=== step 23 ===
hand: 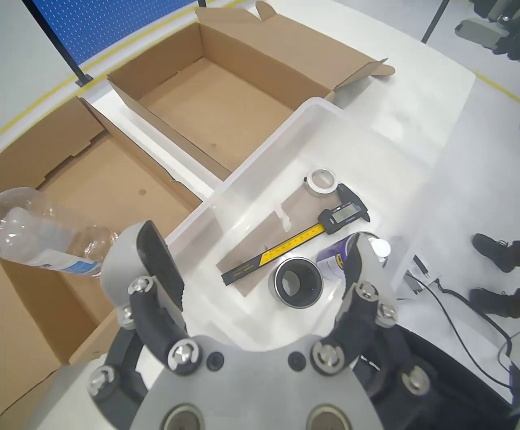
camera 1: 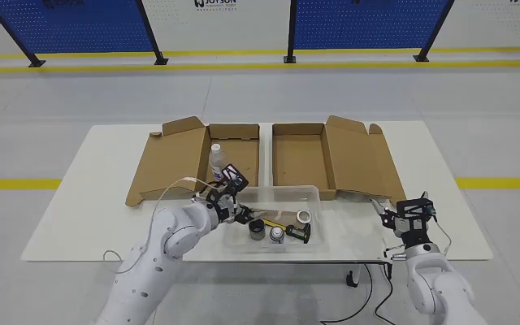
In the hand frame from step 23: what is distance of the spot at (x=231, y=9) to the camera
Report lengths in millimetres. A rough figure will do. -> 427
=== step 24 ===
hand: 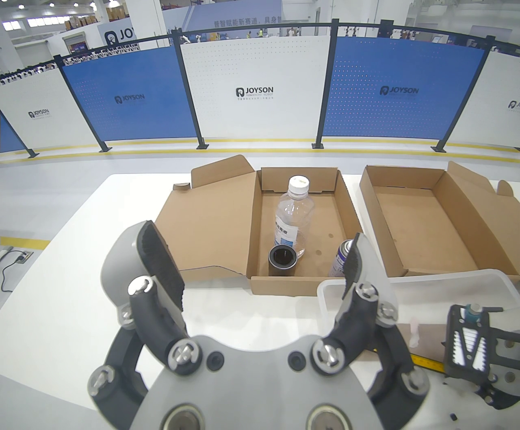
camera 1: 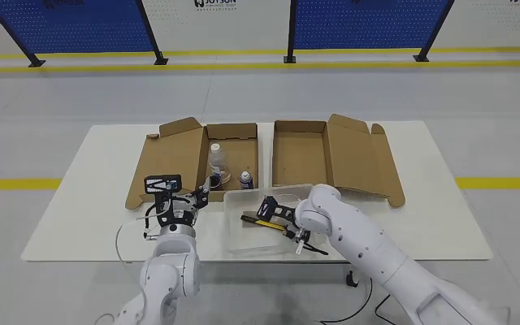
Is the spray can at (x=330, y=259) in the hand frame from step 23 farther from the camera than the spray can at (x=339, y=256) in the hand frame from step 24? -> no
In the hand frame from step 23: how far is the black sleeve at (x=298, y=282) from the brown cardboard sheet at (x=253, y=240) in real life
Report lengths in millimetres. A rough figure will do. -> 85
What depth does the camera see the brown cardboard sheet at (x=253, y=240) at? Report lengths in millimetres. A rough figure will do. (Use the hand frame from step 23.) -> 283
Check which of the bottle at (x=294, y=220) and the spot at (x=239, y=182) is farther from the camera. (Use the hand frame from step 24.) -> spot at (x=239, y=182)
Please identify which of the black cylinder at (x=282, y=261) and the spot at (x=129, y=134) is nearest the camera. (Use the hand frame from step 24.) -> black cylinder at (x=282, y=261)
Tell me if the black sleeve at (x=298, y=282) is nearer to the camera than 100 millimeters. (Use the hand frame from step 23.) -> no
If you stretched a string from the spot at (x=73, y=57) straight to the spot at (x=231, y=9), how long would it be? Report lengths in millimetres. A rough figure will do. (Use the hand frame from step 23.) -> 2002
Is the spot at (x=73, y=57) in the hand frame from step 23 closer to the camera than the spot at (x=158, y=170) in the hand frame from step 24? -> yes
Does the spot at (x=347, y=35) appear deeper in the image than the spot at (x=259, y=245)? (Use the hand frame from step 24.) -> yes
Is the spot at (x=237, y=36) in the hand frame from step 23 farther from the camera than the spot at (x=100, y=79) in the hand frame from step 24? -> no
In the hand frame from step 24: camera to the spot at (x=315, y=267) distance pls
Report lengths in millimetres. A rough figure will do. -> 395
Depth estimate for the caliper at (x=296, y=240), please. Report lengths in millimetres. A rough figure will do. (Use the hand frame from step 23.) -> 274
